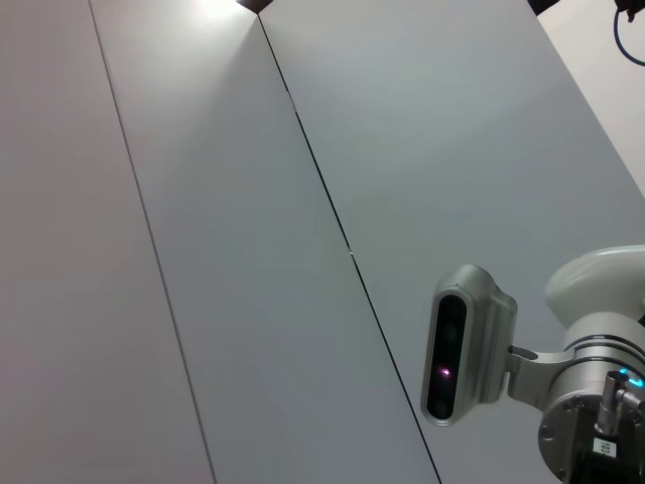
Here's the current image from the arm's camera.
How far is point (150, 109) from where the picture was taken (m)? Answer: I'd estimate 0.768 m.
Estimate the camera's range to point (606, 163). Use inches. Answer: It's about 31.8 in away.
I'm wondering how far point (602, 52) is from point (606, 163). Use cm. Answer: About 78.6 cm apart.
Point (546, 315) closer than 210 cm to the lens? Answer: Yes
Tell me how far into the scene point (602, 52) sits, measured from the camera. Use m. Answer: Somewhere near 1.452 m.
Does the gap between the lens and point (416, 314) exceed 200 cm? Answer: No
